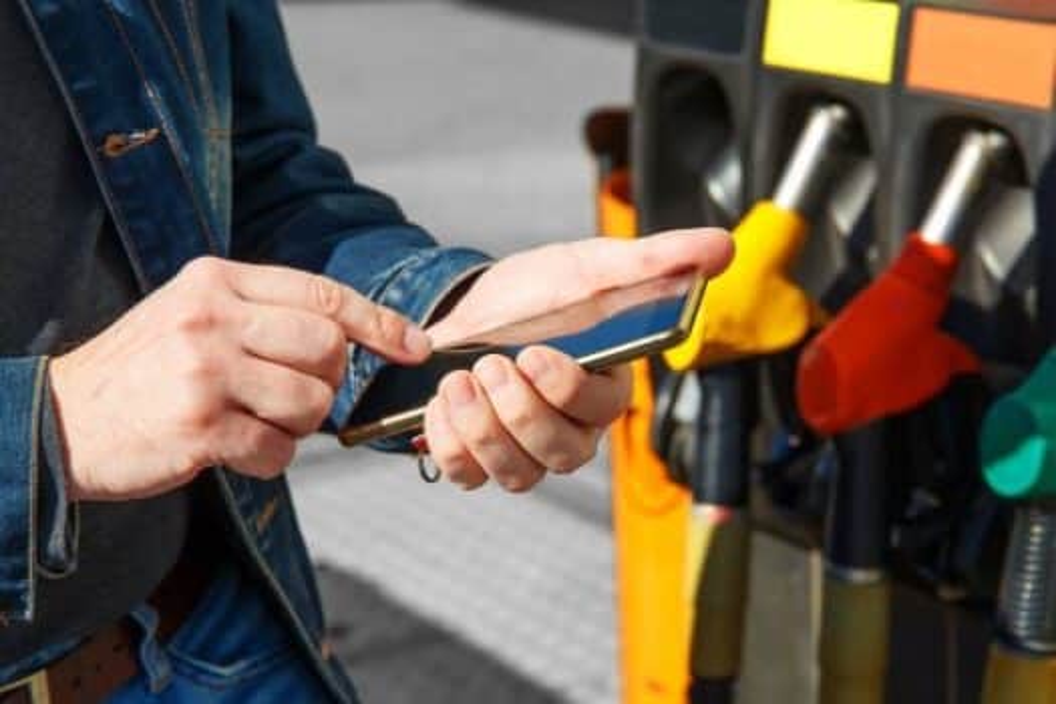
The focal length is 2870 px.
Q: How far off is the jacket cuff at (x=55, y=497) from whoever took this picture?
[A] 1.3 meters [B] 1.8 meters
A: [A]
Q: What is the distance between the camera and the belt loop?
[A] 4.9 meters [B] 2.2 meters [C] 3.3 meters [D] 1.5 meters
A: [D]
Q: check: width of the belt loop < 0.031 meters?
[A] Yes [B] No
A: [A]
